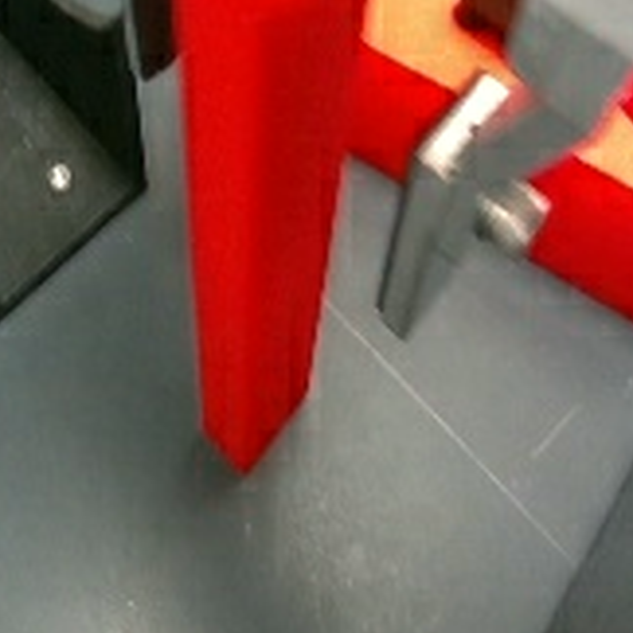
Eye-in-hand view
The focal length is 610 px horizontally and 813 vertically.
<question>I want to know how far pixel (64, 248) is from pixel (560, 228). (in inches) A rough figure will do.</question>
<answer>8 in</answer>
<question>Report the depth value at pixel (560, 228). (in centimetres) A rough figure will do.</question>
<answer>27 cm</answer>
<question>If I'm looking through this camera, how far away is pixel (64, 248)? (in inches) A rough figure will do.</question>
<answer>10 in</answer>
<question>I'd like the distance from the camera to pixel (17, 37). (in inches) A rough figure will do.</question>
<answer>11 in</answer>
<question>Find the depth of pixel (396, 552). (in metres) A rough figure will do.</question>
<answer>0.22 m</answer>
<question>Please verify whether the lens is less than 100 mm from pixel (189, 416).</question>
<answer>No</answer>
